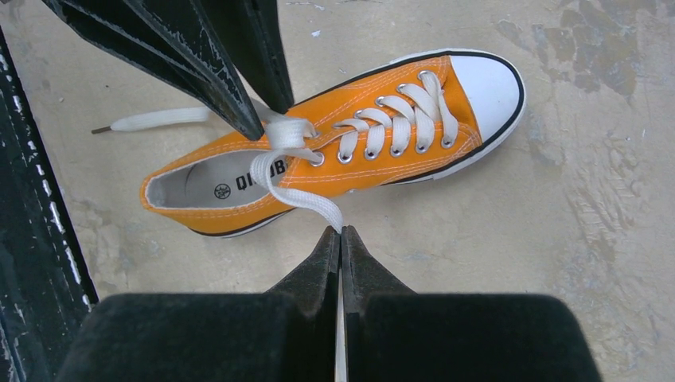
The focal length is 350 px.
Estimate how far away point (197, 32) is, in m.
0.10
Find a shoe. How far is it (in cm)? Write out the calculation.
Position in the image: (397, 127)
Opposite edges: (166, 216), (525, 90)
Size in pixels = √((525 - 166)² + (216 - 90)²) = 380 px
Actual size ≈ 23.1 cm
Depth = focal length · actual size / size in pixels = 350 · 23.1 / 380 = 21.3 cm
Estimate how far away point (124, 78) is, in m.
0.27
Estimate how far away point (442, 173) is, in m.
0.24
